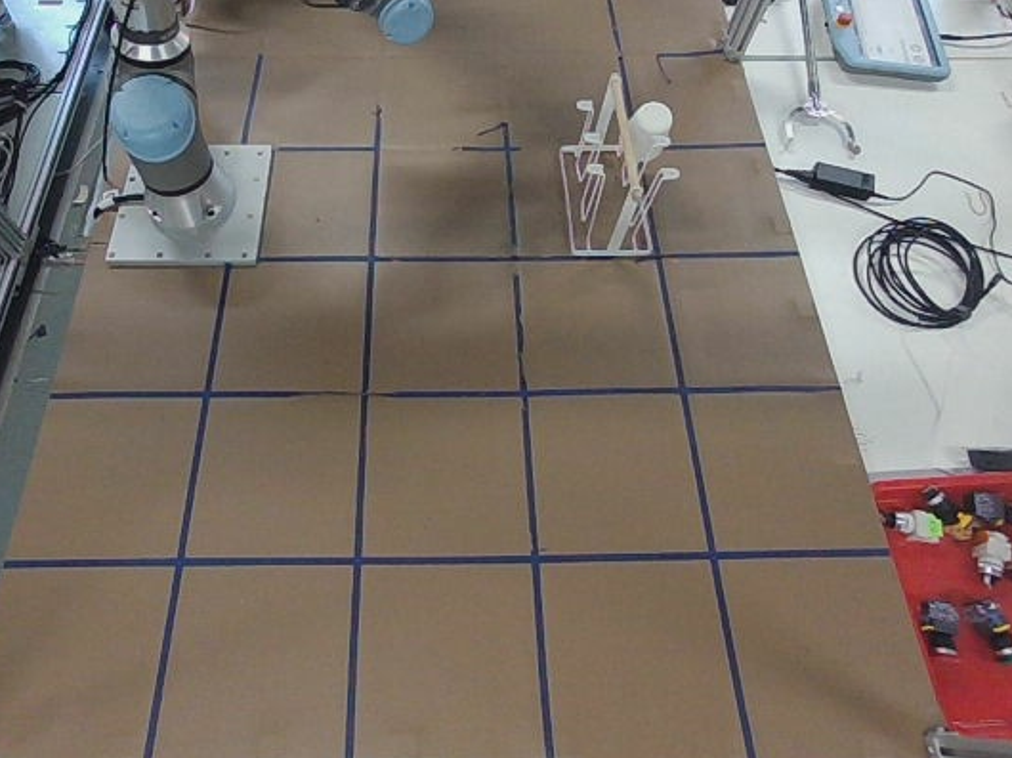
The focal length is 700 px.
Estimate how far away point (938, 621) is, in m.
0.94
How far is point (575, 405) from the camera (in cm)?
105.0
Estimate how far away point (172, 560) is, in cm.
94.6
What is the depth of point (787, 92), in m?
1.46
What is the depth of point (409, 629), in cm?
90.6
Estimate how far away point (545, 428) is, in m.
1.03
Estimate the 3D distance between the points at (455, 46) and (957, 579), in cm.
122.3
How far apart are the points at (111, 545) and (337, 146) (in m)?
0.75
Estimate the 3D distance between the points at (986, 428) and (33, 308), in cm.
225.7
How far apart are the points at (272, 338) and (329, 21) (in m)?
0.73
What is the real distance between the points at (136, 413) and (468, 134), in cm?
74.3
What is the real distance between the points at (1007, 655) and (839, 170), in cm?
81.4
